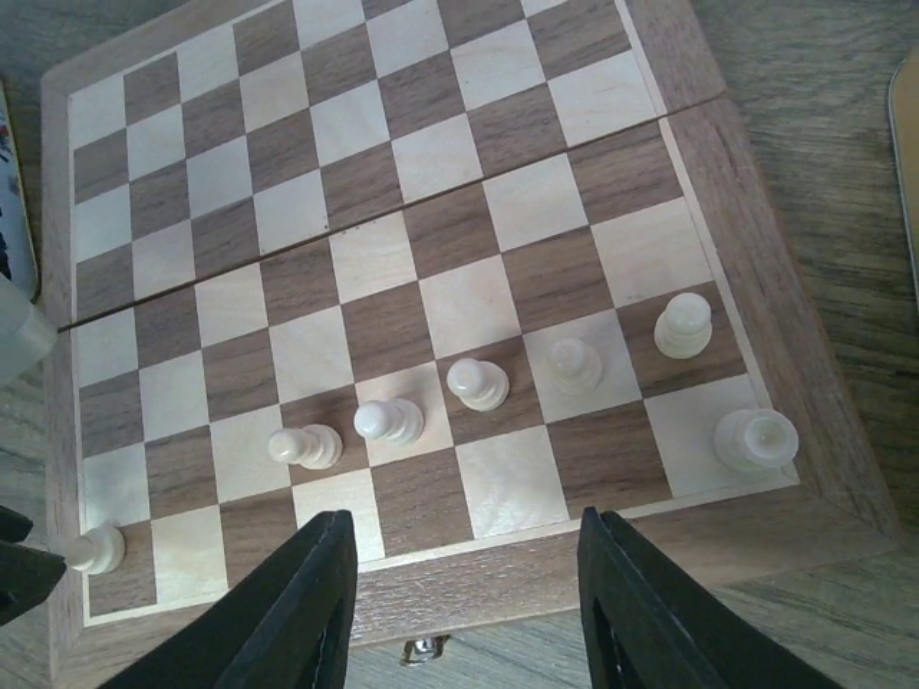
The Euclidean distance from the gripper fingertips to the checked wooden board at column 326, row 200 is 16 cm.
